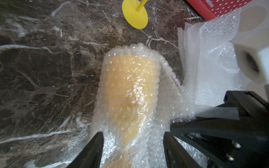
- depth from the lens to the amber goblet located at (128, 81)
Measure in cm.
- 12.9 centimeters
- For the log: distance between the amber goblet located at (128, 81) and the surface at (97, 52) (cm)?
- 9.7 centimeters
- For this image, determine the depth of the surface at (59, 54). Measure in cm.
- 15.2 centimeters
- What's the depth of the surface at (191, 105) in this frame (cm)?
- 12.8 centimeters
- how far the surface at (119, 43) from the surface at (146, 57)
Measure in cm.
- 9.5 centimeters
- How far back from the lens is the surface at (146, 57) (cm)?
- 14.0 centimeters
